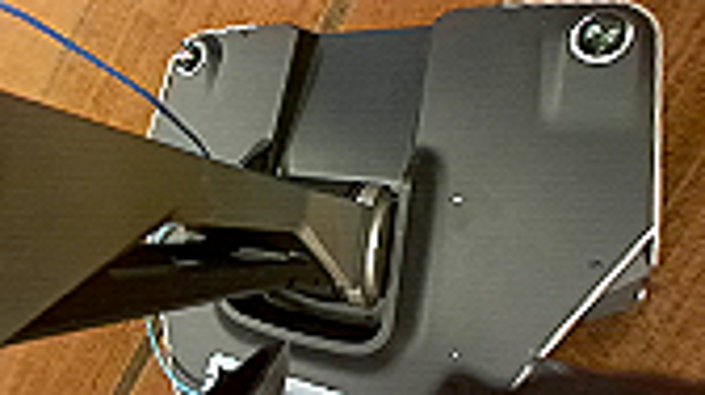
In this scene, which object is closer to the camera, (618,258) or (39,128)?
(39,128)

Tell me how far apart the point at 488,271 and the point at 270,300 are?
0.266m

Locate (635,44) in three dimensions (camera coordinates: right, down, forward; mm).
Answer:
(277, -150, 369)

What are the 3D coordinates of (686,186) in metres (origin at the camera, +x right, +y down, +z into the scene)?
(0.477, -0.015, 0.540)

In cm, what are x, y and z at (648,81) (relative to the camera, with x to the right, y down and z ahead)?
(28.5, -11.1, 36.3)

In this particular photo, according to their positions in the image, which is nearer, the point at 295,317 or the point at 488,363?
the point at 488,363

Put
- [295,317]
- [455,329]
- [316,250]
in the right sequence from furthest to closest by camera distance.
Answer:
[295,317] → [455,329] → [316,250]

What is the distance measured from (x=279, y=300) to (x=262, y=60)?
1.088ft

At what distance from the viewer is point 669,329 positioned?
21.10 inches

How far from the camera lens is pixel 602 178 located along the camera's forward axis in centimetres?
36.2

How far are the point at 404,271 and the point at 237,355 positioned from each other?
244 mm

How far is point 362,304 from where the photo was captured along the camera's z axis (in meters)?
0.380

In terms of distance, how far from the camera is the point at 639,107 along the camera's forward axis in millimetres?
361

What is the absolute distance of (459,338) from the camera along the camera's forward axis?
36.2cm

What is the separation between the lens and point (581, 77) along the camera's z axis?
0.384 m

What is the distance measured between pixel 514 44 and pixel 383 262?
0.275 m

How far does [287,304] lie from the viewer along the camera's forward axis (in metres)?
0.466

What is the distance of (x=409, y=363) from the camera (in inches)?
14.52

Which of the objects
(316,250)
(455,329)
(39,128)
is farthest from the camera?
(455,329)

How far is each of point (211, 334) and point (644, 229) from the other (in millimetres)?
492

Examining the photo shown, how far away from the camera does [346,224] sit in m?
0.341

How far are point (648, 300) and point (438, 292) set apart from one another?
389 mm

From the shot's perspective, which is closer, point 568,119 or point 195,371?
point 568,119
